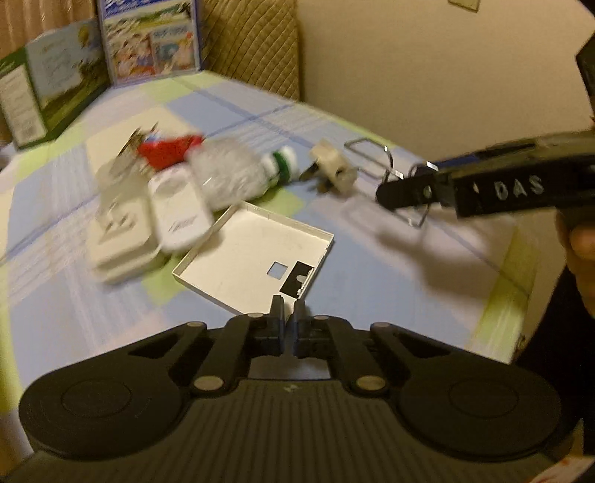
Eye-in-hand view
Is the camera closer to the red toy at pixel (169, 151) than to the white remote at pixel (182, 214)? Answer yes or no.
No.
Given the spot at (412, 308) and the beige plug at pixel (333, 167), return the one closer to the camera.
The spot at (412, 308) is closer to the camera.
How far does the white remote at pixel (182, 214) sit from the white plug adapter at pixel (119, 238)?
About 5.3 centimetres.
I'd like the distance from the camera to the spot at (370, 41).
Around 65.8 centimetres.
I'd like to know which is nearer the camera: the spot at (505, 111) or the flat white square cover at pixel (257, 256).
The flat white square cover at pixel (257, 256), it seems.
